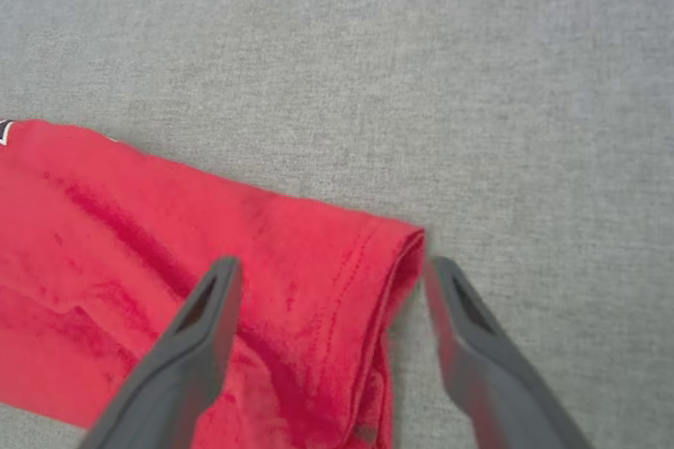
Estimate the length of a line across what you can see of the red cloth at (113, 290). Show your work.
Physical size ≈ 12.6 cm
Opposite edges: (68, 422), (160, 158)
Apparent size = sqrt((160 - 68)^2 + (422 - 158)^2) = 280 px
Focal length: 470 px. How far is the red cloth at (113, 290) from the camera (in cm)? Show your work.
Distance = focal length * physical size / apparent size = 470 * 12.6 / 280 = 21.1 cm
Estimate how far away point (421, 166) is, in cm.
18.0
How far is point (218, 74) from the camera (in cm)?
22.8
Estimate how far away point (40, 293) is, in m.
0.216
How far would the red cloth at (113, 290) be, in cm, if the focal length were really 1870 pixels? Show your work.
Distance = focal length * physical size / apparent size = 1870 * 12.6 / 280 = 84.2 cm
